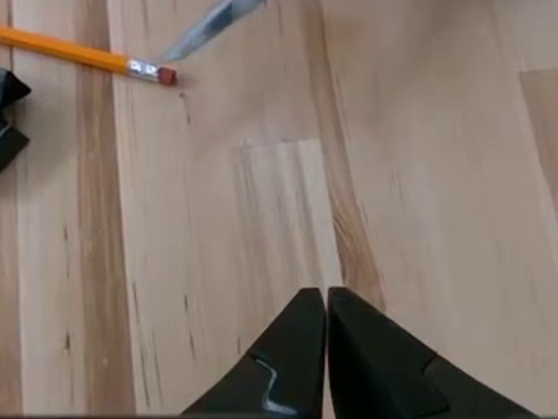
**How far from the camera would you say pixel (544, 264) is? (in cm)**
19.7 centimeters

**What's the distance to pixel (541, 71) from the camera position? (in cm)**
21.9 centimeters

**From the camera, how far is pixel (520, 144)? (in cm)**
21.1 centimeters

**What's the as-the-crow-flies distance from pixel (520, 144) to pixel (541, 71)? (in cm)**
3.6 centimeters

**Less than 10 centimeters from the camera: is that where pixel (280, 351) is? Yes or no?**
yes

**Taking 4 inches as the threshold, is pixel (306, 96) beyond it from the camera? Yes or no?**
yes

